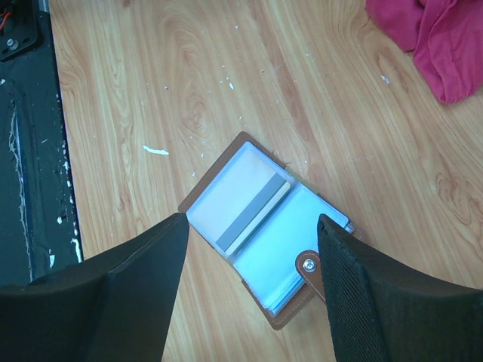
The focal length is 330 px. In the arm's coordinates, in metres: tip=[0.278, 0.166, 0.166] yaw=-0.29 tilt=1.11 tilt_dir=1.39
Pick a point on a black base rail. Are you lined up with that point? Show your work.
Black base rail: pixel (13, 151)
Going straight down, the gripper lands at: (289, 237)
Error right in the picture ~ -0.344 m
Error up in the picture ~ 0.110 m
Picture right, in the arm's axes = (cos(yaw), sin(yaw)) = (cos(-0.29), sin(-0.29)) = (0.958, -0.286)
Picture up, in the arm's axes = (-sin(yaw), cos(yaw)) = (0.286, 0.958)
Move = error right * picture right + error up * picture up = -0.344 * (0.958, -0.286) + 0.110 * (0.286, 0.958) = (-0.298, 0.204) m
Target = tip + move = (0.278, 0.166) + (-0.298, 0.204) = (-0.020, 0.370) m
Distance to move = sqrt((-0.298)**2 + 0.204**2) = 0.361 m
Lined up (within 0.02 m)? 0.361 >= 0.02, so no
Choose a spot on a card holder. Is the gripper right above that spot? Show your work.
Card holder: pixel (262, 226)
Going straight down, the gripper lands at: (289, 237)
Error right in the picture ~ -0.026 m
Error up in the picture ~ 0.010 m
Picture right, in the arm's axes = (cos(yaw), sin(yaw)) = (cos(-0.29), sin(-0.29)) = (0.958, -0.286)
Picture up, in the arm's axes = (-sin(yaw), cos(yaw)) = (0.286, 0.958)
Move = error right * picture right + error up * picture up = -0.026 * (0.958, -0.286) + 0.010 * (0.286, 0.958) = (-0.022, 0.017) m
Target = tip + move = (0.278, 0.166) + (-0.022, 0.017) = (0.256, 0.183) m
Distance to move = sqrt((-0.022)**2 + 0.017**2) = 0.028 m
Lined up (within 0.02 m)? 0.028 >= 0.02, so no
